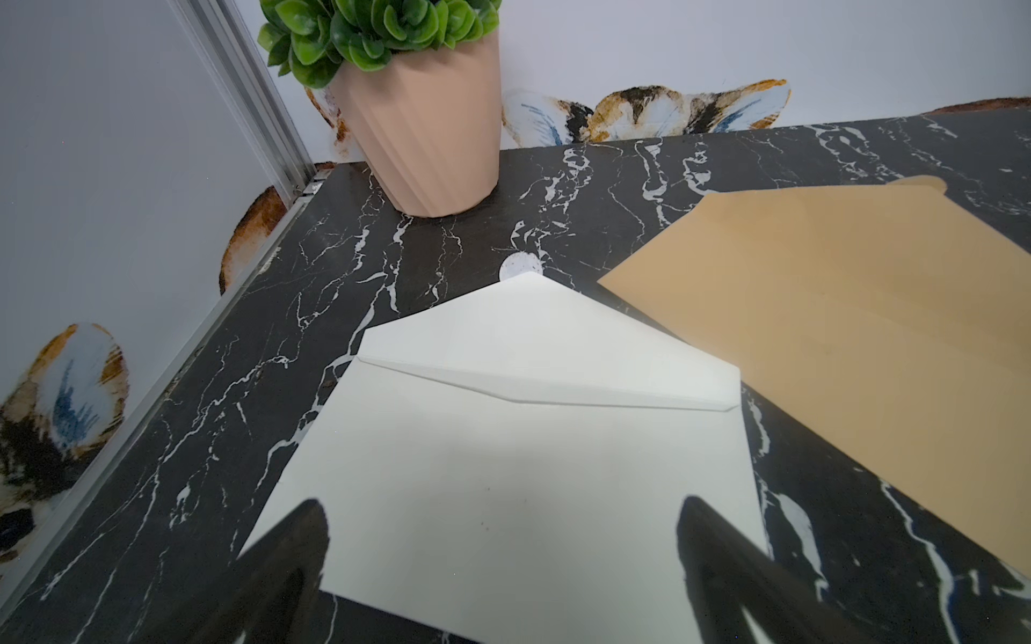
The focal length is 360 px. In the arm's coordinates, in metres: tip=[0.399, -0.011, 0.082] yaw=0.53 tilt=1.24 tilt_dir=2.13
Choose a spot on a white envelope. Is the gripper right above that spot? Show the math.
White envelope: pixel (521, 430)
Spot straight below the gripper: (522, 576)
Gap right in the image ≈ 0.001 m
Gap up in the image ≈ 0.057 m
Image right, in the arm's axes = (cos(yaw), sin(yaw)) = (cos(0.53), sin(0.53)) = (0.863, 0.506)
Image up, in the arm's axes = (-sin(yaw), cos(yaw)) = (-0.506, 0.863)
Move = gap right · image right + gap up · image up = 0.001 · (0.863, 0.506) + 0.057 · (-0.506, 0.863) = (-0.028, 0.050) m
Target = tip + move = (0.399, -0.011) + (-0.028, 0.050) = (0.371, 0.039) m
Length of the move = √((-0.028)² + 0.050²) = 0.057 m
Lined up (within 0.02 m)? 0.057 ≥ 0.02, so no
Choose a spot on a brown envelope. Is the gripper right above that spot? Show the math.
Brown envelope: pixel (857, 291)
Spot straight below the gripper: (522, 576)
Gap right in the image ≈ 0.200 m
Gap up in the image ≈ 0.123 m
Image right, in the arm's axes = (cos(yaw), sin(yaw)) = (cos(0.53), sin(0.53)) = (0.863, 0.506)
Image up, in the arm's axes = (-sin(yaw), cos(yaw)) = (-0.506, 0.863)
Move = gap right · image right + gap up · image up = 0.200 · (0.863, 0.506) + 0.123 · (-0.506, 0.863) = (0.110, 0.207) m
Target = tip + move = (0.399, -0.011) + (0.110, 0.207) = (0.509, 0.196) m
Length of the move = √(0.110² + 0.207²) = 0.234 m
Lined up (within 0.02 m)? 0.234 ≥ 0.02, so no
